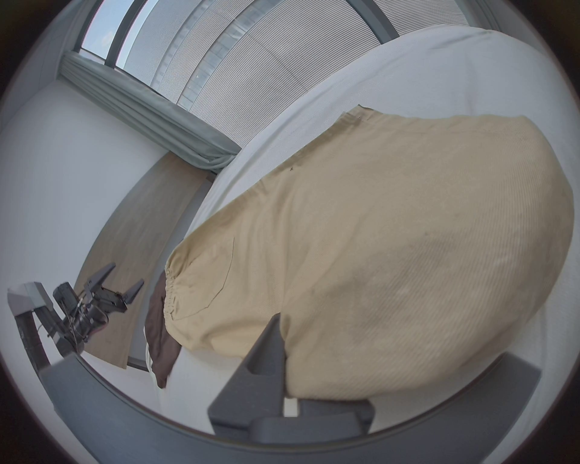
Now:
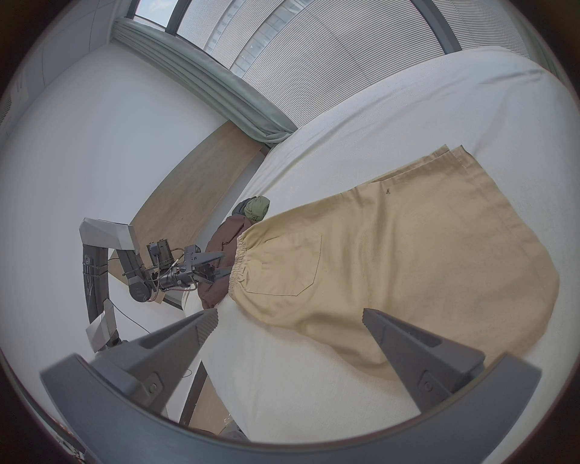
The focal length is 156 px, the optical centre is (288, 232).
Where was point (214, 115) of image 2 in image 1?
[153, 147]
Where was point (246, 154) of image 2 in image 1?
[191, 185]
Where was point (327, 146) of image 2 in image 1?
[263, 156]
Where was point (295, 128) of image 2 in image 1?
[239, 148]
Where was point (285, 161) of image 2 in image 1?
[226, 185]
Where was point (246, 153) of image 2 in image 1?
[190, 184]
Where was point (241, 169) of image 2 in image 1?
[187, 201]
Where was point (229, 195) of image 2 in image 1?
[177, 233]
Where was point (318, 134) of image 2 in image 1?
[257, 147]
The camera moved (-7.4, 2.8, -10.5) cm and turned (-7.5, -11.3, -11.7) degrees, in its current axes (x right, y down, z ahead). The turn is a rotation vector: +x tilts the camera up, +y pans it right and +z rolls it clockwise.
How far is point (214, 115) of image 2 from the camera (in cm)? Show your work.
Match in image 1: (153, 147)
Lens distortion: too large to triangulate
Depth by eye ≈ 108.6 cm
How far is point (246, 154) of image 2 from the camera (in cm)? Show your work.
Match in image 1: (191, 185)
Lens distortion: too large to triangulate
Depth by eye ≈ 119.8 cm
